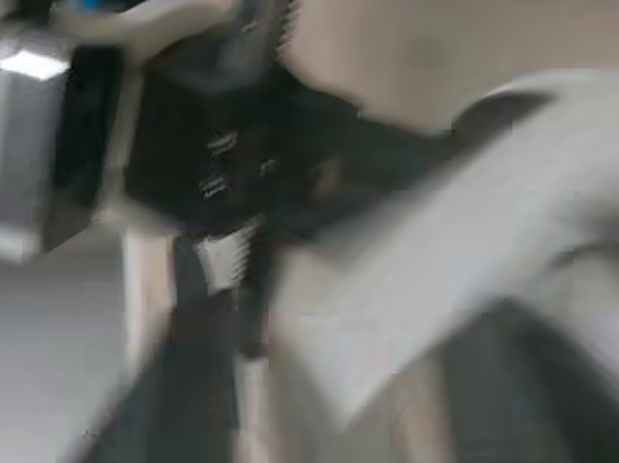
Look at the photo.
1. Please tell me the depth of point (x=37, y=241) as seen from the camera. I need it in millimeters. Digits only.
140
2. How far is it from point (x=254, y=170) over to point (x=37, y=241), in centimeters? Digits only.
6.5
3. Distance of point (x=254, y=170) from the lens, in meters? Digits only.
0.191
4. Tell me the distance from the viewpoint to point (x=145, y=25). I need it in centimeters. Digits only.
17.4
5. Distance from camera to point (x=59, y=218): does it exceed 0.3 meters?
No.
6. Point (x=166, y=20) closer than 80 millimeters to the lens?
No.
